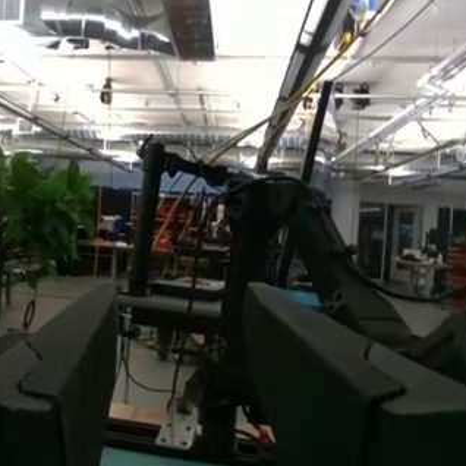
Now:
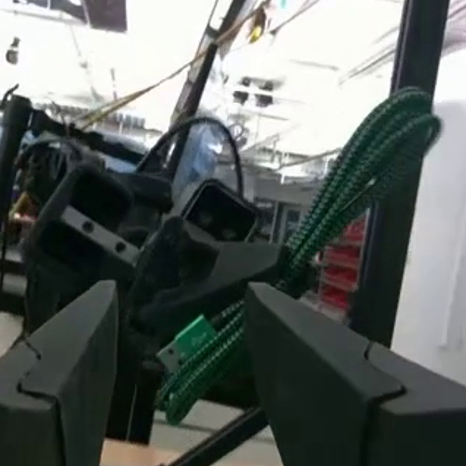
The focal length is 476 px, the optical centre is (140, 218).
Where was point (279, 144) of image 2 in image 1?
[382, 144]
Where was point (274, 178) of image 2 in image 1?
[380, 179]
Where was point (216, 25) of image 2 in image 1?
[306, 41]
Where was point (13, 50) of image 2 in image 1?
[107, 91]
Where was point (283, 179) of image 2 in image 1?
[391, 180]
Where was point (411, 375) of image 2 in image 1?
on the gripper
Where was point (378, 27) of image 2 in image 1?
out of view
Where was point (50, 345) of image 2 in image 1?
on the gripper
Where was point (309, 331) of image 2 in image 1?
on the gripper
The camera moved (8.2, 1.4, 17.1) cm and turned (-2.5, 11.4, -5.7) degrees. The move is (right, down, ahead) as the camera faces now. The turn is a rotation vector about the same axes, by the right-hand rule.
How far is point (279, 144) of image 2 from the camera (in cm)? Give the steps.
Same point in image 1: (382, 144)
Lens distortion: small
Without the rotation = (382, 144) rotated by (2.5, -11.4, 5.7) degrees = (280, 147)
Parallax in y = 147 - 144 = 3 px, too small to triangulate
Depth: about 488.8 cm
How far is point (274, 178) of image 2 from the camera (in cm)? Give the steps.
Same point in image 1: (380, 179)
Lens distortion: small
Without the rotation = (380, 179) rotated by (2.5, -11.4, 5.7) degrees = (275, 180)
Parallax in y = 180 - 178 = 2 px, too small to triangulate
Depth: about 495.4 cm
